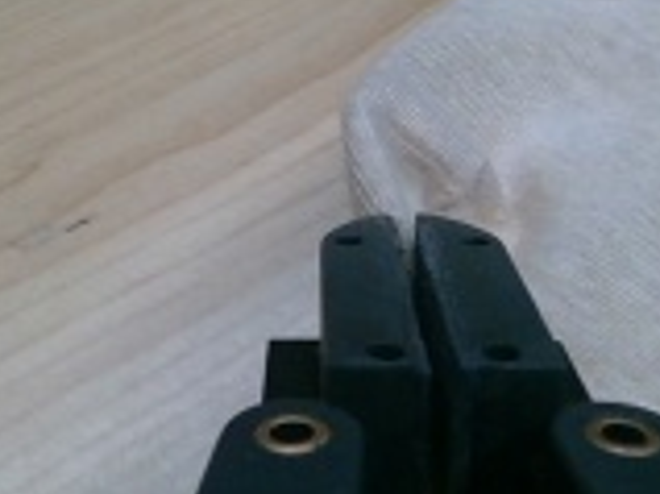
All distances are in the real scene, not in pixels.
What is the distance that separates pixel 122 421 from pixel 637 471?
4.73 inches

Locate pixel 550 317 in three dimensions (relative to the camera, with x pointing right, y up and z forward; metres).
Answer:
(0.027, -0.009, 0.111)

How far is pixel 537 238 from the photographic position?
0.120 meters

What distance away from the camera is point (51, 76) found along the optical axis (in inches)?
8.84

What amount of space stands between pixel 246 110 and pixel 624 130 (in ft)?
0.359

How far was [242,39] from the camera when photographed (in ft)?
0.787

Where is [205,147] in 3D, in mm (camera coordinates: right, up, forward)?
(-30, 24, 214)

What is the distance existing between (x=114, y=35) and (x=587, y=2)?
0.128m

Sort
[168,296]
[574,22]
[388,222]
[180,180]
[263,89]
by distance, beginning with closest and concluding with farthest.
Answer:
[388,222] < [574,22] < [168,296] < [180,180] < [263,89]

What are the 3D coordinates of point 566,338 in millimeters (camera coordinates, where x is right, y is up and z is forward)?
(28, -11, 109)

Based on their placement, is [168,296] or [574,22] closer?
[574,22]

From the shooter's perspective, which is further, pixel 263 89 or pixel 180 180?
pixel 263 89

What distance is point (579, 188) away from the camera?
12.6 centimetres

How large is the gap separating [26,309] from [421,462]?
12.5cm

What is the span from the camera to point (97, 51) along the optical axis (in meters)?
0.232

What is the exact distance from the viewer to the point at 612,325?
110 millimetres

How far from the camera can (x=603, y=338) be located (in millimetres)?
109

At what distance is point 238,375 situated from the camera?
0.582ft

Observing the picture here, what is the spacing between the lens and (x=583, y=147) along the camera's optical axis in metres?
0.133

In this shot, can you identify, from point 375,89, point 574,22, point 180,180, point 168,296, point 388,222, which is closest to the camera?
point 388,222

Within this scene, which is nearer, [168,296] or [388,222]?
[388,222]
